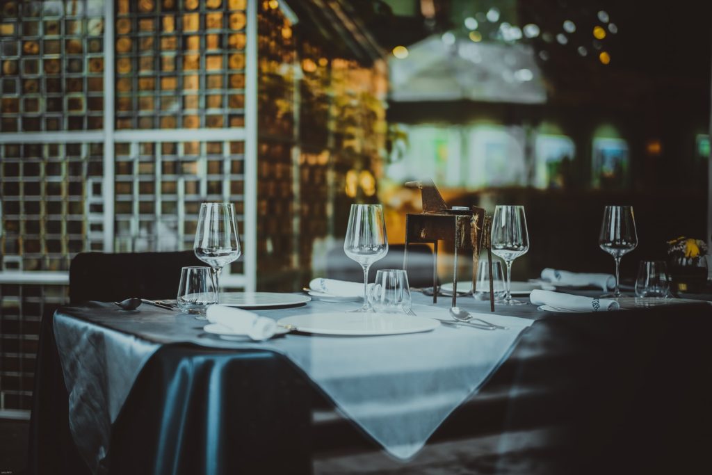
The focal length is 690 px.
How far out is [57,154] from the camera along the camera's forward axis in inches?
123

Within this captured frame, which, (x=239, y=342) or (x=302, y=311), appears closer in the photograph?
(x=239, y=342)

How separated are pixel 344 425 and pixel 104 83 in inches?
97.6

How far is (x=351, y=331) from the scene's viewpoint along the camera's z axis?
3.50 ft

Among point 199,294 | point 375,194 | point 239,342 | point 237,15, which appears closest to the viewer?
point 239,342

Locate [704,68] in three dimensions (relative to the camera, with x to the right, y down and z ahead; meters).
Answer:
(3.63, -1.76, 7.21)

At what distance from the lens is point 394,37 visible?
25.0ft

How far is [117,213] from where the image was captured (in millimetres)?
3129

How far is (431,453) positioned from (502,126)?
673 cm

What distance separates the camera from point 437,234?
4.97 feet

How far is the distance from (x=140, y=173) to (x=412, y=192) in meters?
3.93

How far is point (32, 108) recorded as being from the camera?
3.12 m

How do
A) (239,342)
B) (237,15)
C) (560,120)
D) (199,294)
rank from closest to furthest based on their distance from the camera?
1. (239,342)
2. (199,294)
3. (237,15)
4. (560,120)

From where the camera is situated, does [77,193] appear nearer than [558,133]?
Yes

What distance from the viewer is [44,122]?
3123 millimetres

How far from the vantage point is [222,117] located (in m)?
3.03

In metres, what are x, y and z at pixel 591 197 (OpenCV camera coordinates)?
(2.27, -0.38, 6.68)

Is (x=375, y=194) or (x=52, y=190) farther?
(x=375, y=194)

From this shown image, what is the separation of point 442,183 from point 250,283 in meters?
4.66

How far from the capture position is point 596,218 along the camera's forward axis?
21.2 ft

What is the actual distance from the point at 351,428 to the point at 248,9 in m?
2.33

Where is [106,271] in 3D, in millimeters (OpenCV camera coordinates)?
(-634, 87, 1758)

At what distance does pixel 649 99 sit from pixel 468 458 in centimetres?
717
